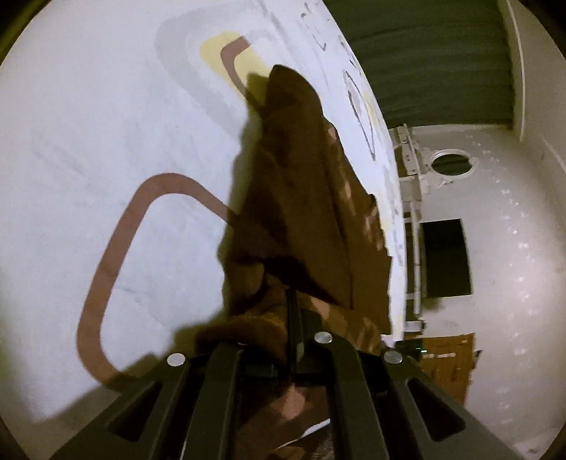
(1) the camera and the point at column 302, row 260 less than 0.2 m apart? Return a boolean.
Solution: True
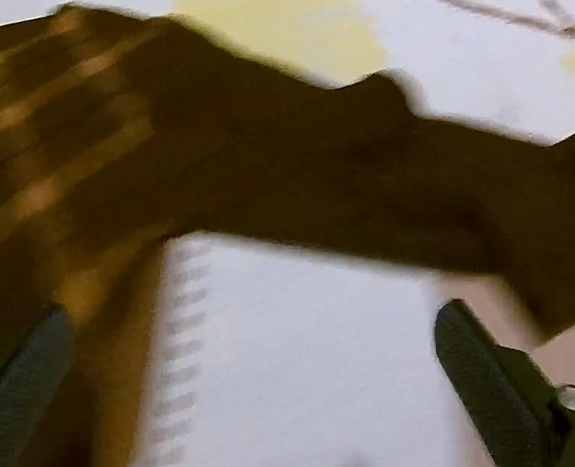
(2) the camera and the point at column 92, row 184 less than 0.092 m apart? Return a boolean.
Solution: False
